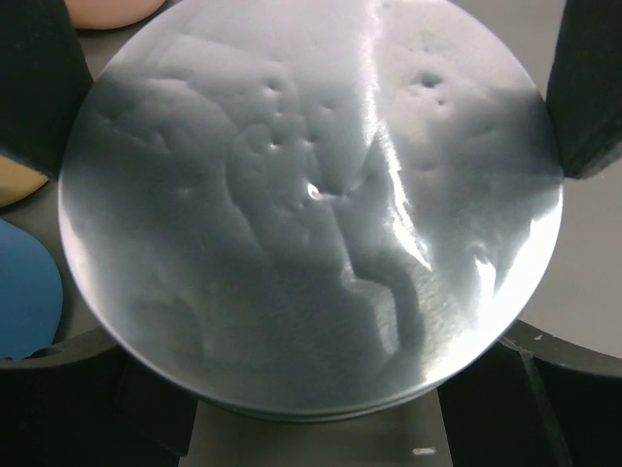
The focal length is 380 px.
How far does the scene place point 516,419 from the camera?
7.3 centimetres

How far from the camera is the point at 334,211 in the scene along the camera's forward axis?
0.06 meters

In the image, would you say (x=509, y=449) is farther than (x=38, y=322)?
No

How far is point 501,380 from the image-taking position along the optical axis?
7.9cm

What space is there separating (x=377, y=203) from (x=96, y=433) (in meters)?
0.07

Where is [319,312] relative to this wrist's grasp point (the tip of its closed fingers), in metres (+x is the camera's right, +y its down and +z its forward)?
(0.000, -0.007, -0.090)

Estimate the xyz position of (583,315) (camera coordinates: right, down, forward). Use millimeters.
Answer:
(108, 33, 151)

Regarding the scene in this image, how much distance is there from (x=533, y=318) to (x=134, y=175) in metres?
0.15

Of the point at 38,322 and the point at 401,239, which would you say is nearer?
the point at 401,239

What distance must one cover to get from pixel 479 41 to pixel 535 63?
0.16 meters

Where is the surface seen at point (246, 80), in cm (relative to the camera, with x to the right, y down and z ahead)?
(-1.3, -2.8, 6.9)

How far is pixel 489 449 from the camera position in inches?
3.37

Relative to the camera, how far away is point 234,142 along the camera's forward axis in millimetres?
66

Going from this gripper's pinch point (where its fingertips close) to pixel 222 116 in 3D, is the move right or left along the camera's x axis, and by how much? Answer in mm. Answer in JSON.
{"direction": "left", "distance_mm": 18}

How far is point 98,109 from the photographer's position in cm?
6.8

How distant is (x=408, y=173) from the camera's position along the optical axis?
64 millimetres

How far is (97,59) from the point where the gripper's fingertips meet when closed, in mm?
167

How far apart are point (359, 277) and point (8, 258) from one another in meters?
0.12

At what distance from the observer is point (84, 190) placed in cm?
6.3

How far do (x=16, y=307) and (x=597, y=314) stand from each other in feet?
0.70

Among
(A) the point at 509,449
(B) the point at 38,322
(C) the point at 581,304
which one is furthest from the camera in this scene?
(C) the point at 581,304

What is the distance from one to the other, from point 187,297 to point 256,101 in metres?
0.04

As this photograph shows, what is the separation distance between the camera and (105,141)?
0.216ft

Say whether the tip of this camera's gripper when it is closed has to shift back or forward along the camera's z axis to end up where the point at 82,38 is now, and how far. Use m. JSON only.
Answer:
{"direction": "forward", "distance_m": 0.054}

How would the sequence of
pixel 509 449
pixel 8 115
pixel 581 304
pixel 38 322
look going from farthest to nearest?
pixel 581 304, pixel 38 322, pixel 509 449, pixel 8 115

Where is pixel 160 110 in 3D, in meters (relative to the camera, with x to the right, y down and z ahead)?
(-0.028, -0.022, 0.067)
